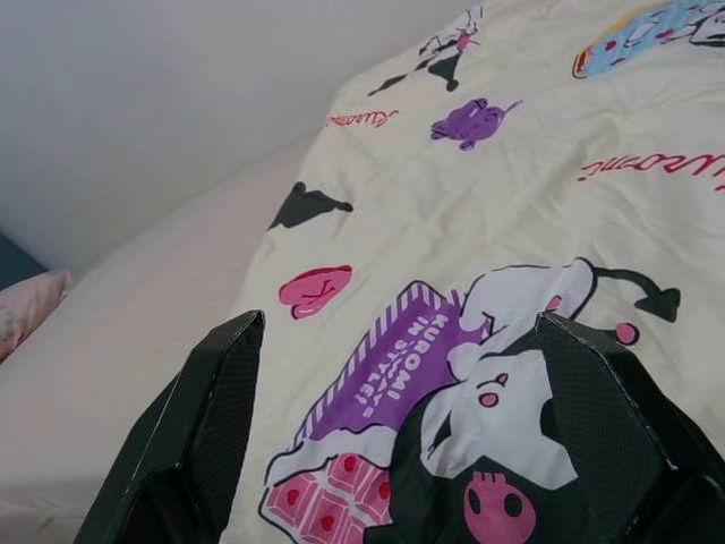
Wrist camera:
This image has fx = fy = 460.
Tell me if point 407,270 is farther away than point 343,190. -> no
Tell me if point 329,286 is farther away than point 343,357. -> yes
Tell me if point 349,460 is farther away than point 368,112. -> no
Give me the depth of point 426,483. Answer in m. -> 0.251 metres
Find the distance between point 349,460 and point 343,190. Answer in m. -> 0.375 metres
